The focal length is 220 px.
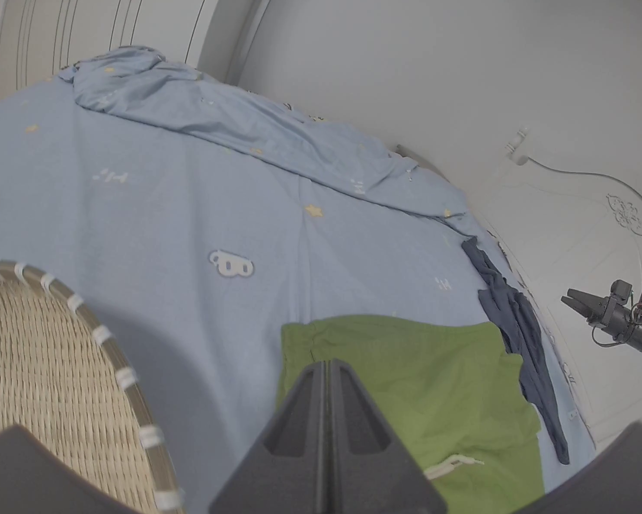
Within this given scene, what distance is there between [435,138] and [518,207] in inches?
32.69

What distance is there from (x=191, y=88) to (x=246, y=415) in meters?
0.65

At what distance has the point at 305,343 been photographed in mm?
205

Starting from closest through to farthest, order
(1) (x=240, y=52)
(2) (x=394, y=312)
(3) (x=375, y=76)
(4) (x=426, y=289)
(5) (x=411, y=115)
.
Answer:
(2) (x=394, y=312), (4) (x=426, y=289), (1) (x=240, y=52), (3) (x=375, y=76), (5) (x=411, y=115)

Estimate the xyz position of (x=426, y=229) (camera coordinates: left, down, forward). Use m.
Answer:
(-0.292, -0.075, 0.578)

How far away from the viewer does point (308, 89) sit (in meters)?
1.14

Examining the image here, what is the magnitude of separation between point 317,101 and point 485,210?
1174 mm

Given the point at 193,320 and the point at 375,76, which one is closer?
the point at 193,320

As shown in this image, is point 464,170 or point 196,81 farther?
point 464,170

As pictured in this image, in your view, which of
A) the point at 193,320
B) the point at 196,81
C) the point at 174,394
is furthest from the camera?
the point at 196,81

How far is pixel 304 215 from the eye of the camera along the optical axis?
36.2 centimetres

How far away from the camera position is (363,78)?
110.0cm

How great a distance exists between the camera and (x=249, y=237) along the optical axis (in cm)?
27.8

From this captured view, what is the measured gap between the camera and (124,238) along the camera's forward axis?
0.631 feet

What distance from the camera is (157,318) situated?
167mm

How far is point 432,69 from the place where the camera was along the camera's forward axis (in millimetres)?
1029

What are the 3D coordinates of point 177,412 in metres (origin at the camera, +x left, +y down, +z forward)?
(0.108, 0.117, 0.130)

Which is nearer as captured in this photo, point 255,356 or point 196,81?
point 255,356

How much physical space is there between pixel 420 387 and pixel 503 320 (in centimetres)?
43.9

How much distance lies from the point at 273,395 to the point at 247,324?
0.07 meters

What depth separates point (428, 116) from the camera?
126.8 centimetres

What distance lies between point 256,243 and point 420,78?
4.995ft

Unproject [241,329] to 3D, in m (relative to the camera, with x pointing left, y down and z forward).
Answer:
(0.075, 0.068, 0.200)
